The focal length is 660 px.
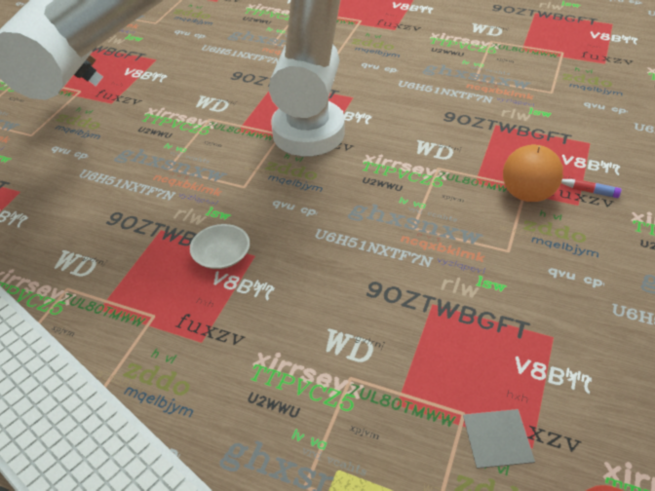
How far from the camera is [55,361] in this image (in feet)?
2.509

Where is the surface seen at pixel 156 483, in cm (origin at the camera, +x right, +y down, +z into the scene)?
(-17.1, 23.8, 66.4)

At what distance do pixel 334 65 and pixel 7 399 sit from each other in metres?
0.626

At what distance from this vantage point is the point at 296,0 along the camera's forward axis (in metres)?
0.879

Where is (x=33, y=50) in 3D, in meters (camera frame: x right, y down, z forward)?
(-0.326, -0.217, 0.736)

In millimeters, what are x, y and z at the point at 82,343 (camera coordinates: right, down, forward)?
(-296, 118, 802)

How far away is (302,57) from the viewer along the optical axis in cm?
93.2

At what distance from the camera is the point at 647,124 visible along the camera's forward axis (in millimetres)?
1063

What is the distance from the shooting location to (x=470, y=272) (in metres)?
0.861

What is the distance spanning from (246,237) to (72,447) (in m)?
0.336

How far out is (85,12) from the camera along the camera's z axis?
750mm

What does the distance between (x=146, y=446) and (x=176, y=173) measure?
457mm

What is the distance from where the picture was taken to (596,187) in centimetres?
94.6

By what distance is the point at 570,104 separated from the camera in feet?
3.629

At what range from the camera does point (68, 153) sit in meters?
1.059

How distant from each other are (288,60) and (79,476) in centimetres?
59.9
